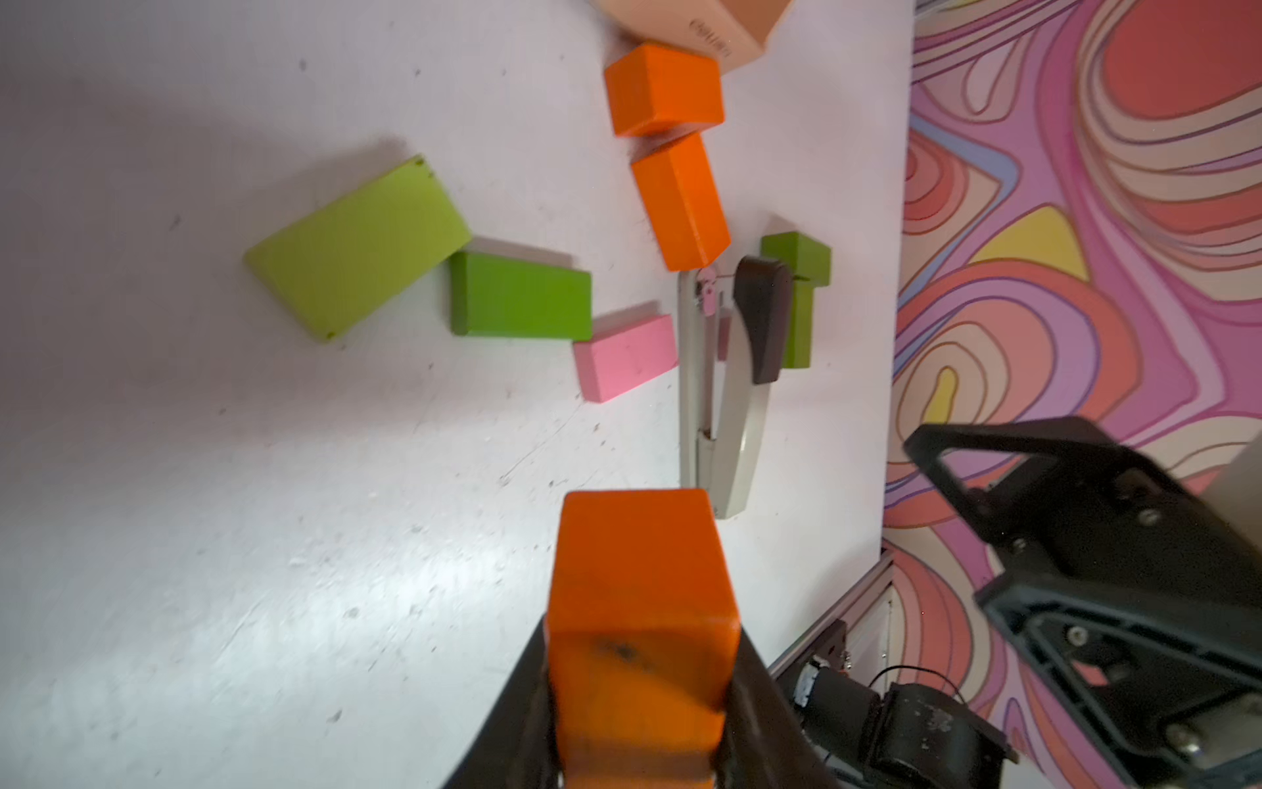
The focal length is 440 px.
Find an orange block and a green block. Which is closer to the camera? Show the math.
Orange block: at (641, 606), depth ≈ 6.9 cm
Green block: at (348, 256), depth ≈ 13.5 cm
Compare the depths: 6.9 < 13.5
Closer to the camera: orange block
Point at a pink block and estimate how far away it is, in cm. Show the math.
Location: (624, 357)
Edges: (618, 330), (636, 386)
Size in pixels = √((636 − 618)² + (386 − 330)²) = 59 px
True size ≈ 2.8 cm
Distance from the camera = focal length × true size ÷ size in pixels = 440 × 2.8 ÷ 59 = 20.9 cm
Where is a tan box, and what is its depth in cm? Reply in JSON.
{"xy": [720, 28], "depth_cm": 21.2}
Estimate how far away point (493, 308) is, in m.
0.169
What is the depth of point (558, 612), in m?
0.067
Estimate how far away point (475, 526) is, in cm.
18.5
